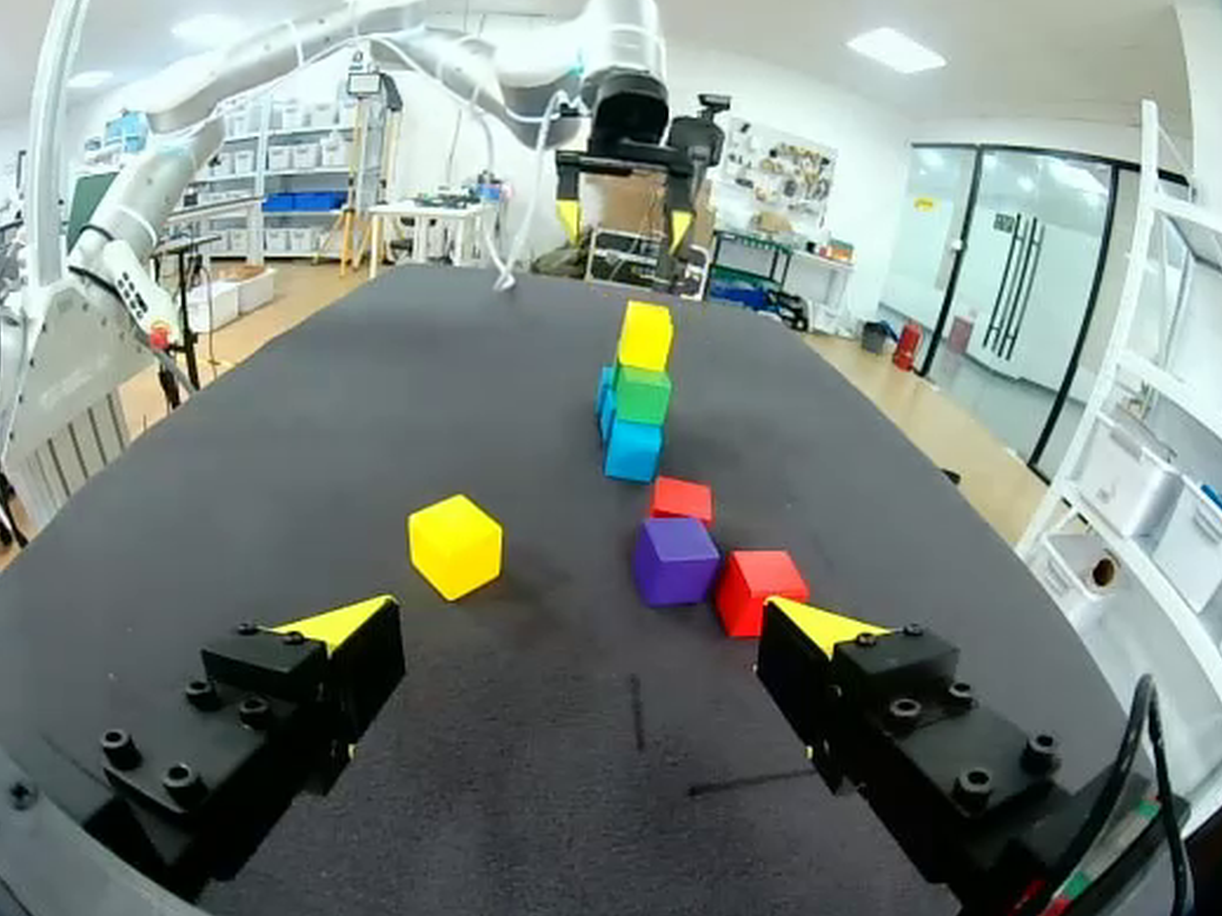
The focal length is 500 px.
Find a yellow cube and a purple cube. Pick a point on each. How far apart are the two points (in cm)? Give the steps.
Yellow cube: pixel (455, 540), depth ≈ 19.6 cm
Purple cube: pixel (674, 552), depth ≈ 21.4 cm
Gap across the image ≈ 9.3 cm
Depth gap = 21.4 - 19.6 = 1.8 cm
Distance = √(gap across the image² + depth gap²) = √(9.3² + 1.8²) = 9.5 cm
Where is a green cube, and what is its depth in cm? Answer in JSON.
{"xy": [643, 389], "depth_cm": 30.8}
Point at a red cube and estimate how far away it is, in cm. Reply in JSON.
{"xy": [759, 575], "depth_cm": 20.8}
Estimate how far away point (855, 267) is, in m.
4.52
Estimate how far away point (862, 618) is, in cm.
22.9
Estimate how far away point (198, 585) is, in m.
0.17
